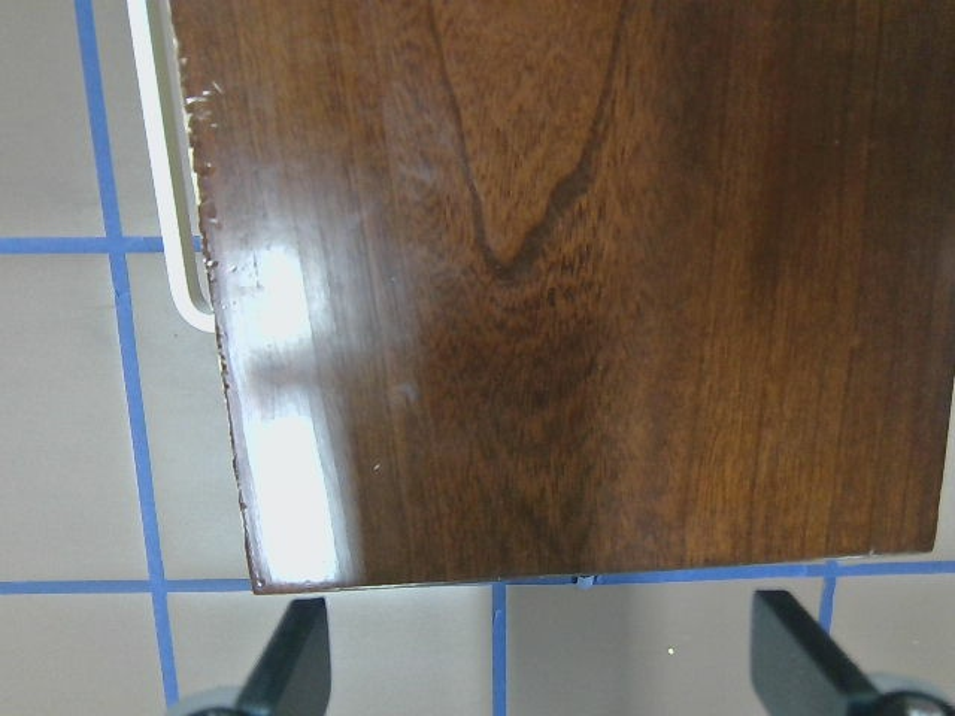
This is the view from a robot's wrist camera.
Where does the white handle sit relative to the end effector, in its frame, along all three axes? (in centimeters) Just the number. Count right and down and forward as positive.
[-14.6, -14.5, +14.1]

